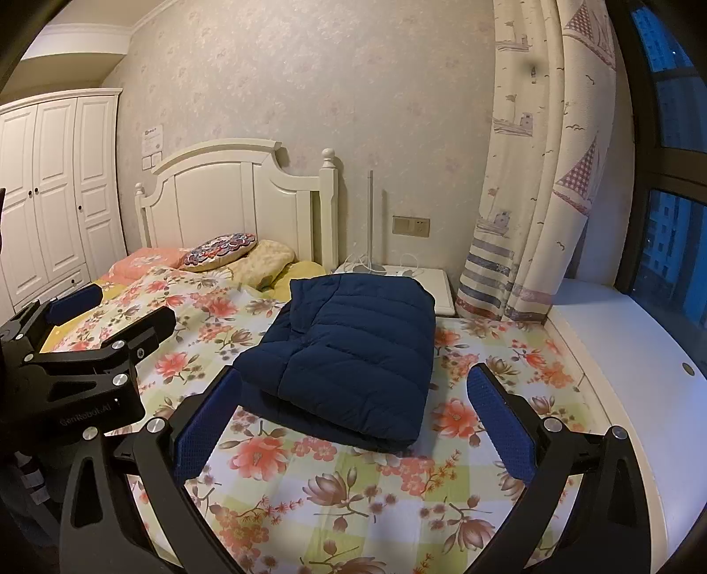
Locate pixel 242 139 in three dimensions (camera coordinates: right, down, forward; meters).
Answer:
(-0.570, -0.772, 1.140)

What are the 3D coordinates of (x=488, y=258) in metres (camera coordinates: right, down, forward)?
(0.481, -0.118, 0.897)

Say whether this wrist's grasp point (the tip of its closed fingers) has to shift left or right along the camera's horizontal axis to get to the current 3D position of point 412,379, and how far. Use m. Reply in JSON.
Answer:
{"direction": "right", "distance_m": 0.069}

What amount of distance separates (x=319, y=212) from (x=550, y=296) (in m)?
1.062

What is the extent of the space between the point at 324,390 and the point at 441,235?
109.3cm

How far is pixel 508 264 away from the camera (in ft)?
2.785

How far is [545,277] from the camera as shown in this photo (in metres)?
0.496

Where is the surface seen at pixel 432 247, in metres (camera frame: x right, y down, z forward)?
(0.370, -0.211, 1.253)

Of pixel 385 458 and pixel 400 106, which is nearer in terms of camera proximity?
pixel 385 458

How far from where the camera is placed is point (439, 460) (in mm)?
292

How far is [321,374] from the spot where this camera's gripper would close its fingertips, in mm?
184

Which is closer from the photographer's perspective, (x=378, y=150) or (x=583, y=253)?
(x=583, y=253)

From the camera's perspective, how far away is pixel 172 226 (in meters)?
1.465

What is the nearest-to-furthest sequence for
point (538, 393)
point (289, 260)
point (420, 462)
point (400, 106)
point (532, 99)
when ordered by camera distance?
point (420, 462) → point (538, 393) → point (532, 99) → point (400, 106) → point (289, 260)

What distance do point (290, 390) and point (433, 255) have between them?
111.2 cm

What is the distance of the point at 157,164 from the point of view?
1.353 m

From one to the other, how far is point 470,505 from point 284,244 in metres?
1.341

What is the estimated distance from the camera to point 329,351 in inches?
12.83

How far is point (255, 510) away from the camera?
0.225 m

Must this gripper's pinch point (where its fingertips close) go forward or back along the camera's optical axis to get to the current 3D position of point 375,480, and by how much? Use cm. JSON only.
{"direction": "forward", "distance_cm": 14.4}

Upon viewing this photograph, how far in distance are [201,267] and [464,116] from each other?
1.333 metres

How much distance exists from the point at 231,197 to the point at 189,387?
120.1cm

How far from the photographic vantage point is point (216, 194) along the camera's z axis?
4.323 ft

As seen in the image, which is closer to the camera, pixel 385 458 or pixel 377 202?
pixel 385 458

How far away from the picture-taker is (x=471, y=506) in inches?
8.82

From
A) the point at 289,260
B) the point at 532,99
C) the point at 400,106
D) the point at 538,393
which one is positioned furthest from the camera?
the point at 289,260

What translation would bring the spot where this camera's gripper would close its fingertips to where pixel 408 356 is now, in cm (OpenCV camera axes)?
(6.8, 4.7, 21.5)
